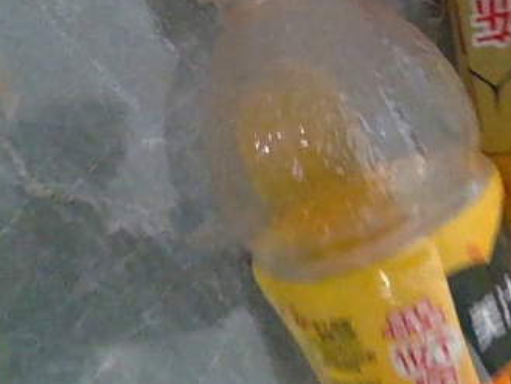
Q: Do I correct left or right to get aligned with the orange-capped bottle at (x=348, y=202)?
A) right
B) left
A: A
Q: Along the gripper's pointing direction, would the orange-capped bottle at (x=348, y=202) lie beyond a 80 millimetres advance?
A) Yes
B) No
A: B
